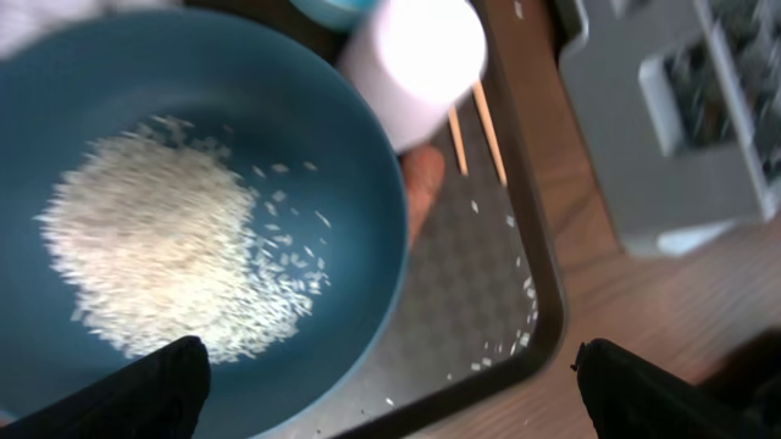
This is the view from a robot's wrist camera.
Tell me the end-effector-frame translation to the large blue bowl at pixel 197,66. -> Go 10.3 cm left, 5.4 cm up and 15.2 cm forward.
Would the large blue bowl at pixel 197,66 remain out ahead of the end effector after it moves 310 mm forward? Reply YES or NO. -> NO
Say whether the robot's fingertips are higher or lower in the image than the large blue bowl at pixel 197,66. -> The robot's fingertips are lower in the image.
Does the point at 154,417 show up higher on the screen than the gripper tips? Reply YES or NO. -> NO.
